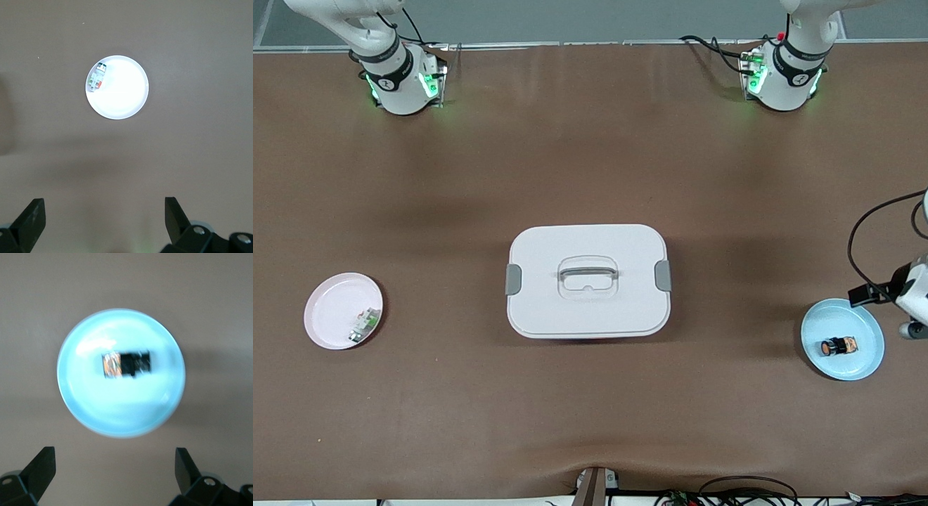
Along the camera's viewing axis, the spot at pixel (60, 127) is 62.3 cm out.
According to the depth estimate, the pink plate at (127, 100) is 61.3 cm from the camera.
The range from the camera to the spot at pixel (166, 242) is 67.4 cm.
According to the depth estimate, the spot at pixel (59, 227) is 66.3 cm from the camera.
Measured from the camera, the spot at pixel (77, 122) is 62.2 cm away.
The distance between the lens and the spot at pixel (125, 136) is 62.9 cm.
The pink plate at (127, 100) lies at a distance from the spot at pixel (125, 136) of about 11.1 cm.
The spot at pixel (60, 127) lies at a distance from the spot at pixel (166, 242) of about 51.1 cm.
